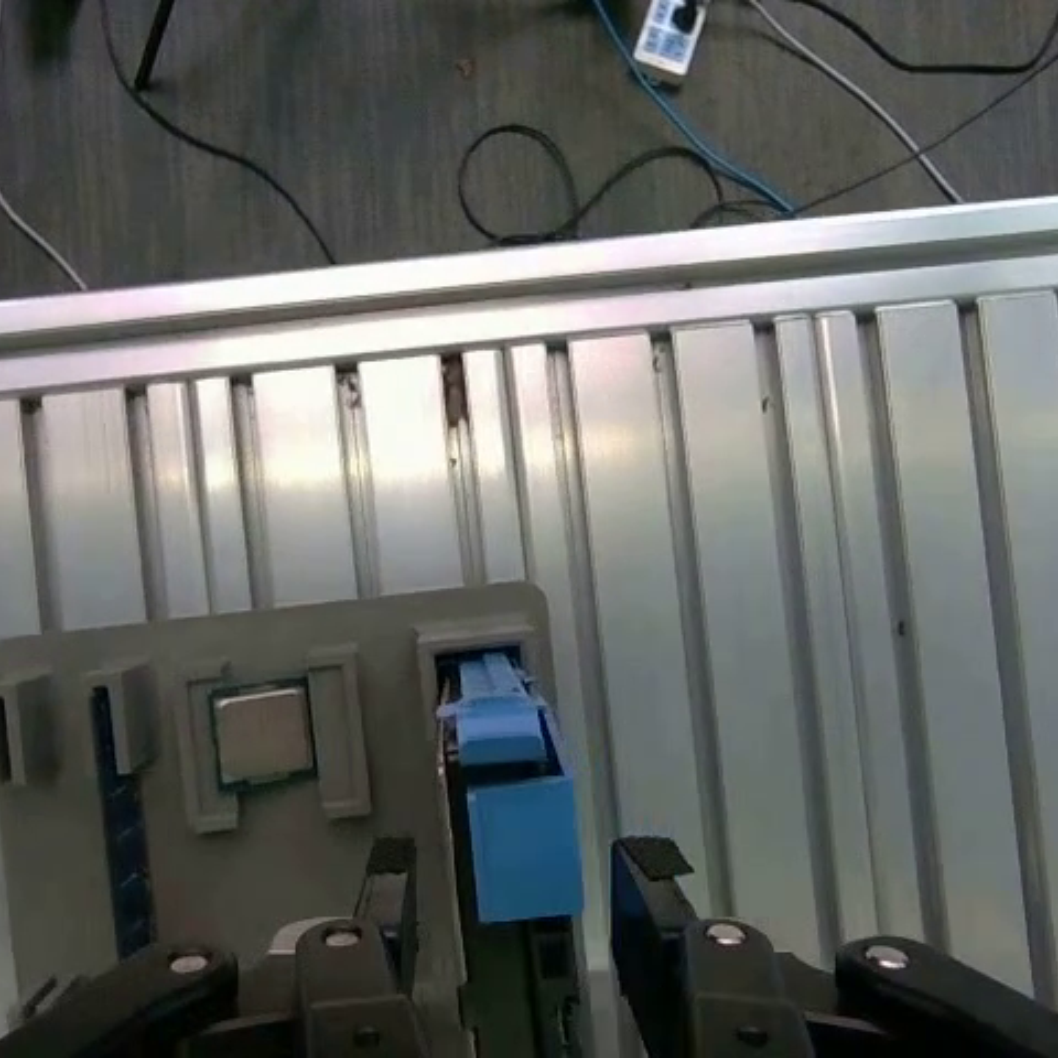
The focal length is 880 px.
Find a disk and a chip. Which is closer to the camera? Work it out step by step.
Disk: pixel (501, 739), depth ≈ 16.6 cm
Chip: pixel (263, 735), depth ≈ 30.8 cm
Compare the depths: 16.6 < 30.8
Closer: disk
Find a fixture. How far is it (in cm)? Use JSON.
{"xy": [38, 880], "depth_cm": 31.6}
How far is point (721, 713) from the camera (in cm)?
32.9
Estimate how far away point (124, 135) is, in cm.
118.2
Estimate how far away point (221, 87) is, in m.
1.183
